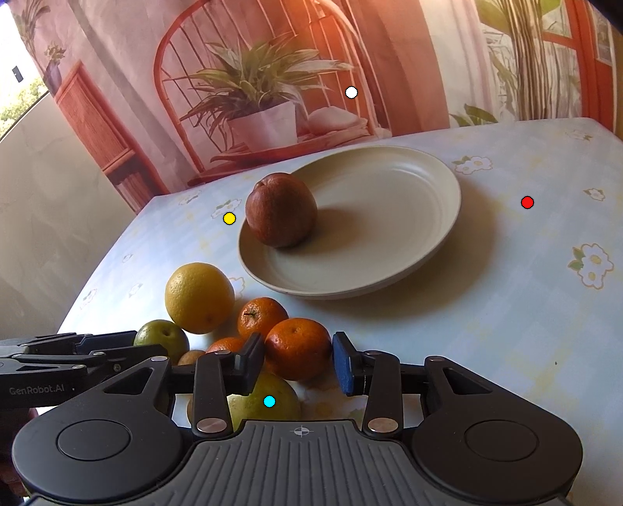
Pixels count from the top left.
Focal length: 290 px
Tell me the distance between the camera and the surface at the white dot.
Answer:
approx. 40.8 cm
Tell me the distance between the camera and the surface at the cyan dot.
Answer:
approx. 13.1 cm
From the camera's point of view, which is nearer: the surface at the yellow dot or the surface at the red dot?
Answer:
the surface at the red dot
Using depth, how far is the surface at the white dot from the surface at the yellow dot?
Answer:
approx. 29.0 cm
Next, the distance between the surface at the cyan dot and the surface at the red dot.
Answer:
approx. 25.1 cm
